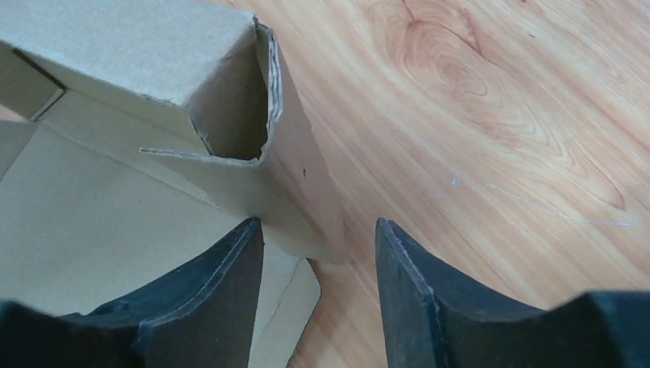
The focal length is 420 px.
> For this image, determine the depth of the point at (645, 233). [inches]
7.9 inches
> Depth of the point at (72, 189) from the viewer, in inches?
9.6 inches
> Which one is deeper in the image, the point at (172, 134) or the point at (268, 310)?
the point at (172, 134)
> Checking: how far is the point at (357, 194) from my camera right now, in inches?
8.8 inches
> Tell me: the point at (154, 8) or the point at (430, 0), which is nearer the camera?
the point at (154, 8)
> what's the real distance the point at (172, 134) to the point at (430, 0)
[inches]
6.9 inches
